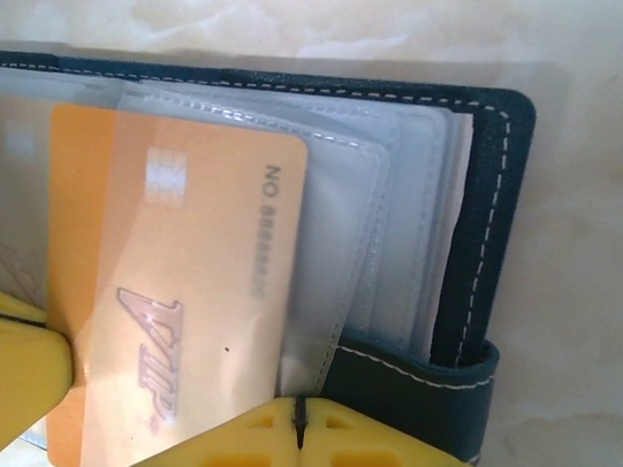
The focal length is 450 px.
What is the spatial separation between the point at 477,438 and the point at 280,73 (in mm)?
78

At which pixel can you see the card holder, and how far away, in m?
[492,201], 0.078 m

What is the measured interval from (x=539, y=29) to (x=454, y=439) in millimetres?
71

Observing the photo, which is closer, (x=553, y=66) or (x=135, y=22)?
(x=553, y=66)

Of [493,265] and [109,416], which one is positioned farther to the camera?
[109,416]

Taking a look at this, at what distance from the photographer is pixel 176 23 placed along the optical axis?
0.098 m

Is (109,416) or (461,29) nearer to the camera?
(461,29)

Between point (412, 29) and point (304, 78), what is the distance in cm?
2.1

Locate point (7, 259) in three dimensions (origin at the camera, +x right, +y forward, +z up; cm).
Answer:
(-7.9, 11.4, -0.7)

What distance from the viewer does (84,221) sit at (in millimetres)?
95

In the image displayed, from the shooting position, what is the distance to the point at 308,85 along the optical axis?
8.7cm

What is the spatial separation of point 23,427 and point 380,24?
0.107m

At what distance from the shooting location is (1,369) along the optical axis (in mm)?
84

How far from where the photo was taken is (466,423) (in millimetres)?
77

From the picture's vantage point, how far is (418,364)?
0.077 meters

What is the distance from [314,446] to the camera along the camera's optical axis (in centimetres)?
6.9

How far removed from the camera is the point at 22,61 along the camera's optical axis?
110 millimetres

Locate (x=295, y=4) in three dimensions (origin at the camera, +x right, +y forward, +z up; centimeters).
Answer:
(-0.3, 8.9, 4.4)
